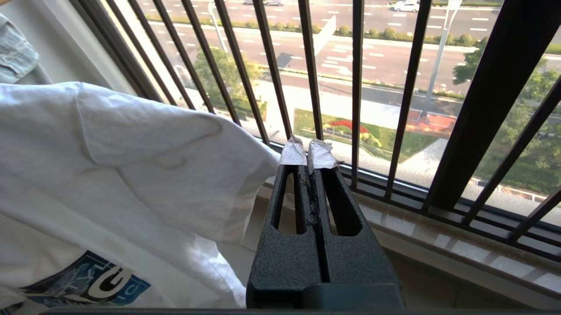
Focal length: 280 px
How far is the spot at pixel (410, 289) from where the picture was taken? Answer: 100.9cm
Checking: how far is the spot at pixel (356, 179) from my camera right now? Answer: 104.3cm
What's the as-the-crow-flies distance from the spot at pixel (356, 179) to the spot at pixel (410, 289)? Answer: 43.7cm
